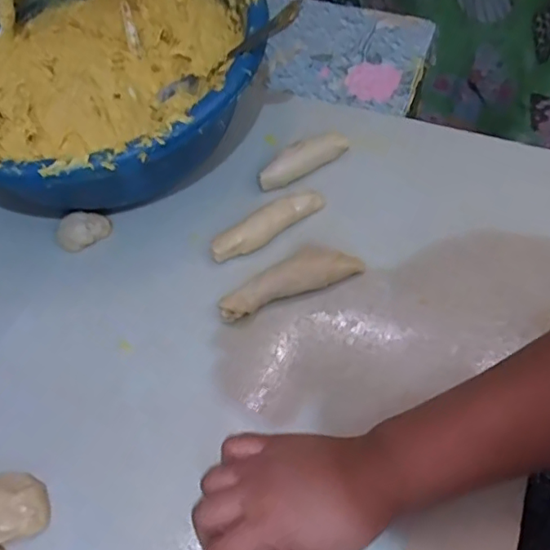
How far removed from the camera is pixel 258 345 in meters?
0.448

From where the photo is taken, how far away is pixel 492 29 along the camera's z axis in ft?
3.357

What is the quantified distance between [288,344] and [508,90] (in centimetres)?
88.6

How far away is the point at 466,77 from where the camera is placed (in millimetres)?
1118

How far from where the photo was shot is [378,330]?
17.90 inches

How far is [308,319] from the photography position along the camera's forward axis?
1.497 ft

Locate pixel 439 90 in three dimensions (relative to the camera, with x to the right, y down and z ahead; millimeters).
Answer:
(340, -382, 1165)

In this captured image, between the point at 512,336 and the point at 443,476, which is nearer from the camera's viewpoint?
the point at 443,476

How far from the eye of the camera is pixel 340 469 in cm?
33.5

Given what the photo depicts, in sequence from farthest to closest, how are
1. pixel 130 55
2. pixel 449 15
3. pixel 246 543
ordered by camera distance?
1. pixel 449 15
2. pixel 130 55
3. pixel 246 543

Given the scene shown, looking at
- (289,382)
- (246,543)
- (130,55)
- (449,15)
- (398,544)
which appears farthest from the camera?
(449,15)

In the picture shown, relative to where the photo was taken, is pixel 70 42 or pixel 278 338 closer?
pixel 278 338

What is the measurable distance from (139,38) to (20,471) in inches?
16.35

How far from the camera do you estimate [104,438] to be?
0.417 m

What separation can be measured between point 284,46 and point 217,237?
284mm

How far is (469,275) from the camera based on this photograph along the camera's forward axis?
465 mm

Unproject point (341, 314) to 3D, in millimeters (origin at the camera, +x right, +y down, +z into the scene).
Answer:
(54, 32, 458)

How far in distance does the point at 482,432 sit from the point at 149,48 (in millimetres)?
463

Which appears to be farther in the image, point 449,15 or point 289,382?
point 449,15

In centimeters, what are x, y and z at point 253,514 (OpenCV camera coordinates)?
(-1.2, 13.8, 32.5)

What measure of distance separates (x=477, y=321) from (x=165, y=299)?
0.835 feet

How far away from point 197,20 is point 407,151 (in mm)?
240

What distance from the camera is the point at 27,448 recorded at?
41.3 centimetres
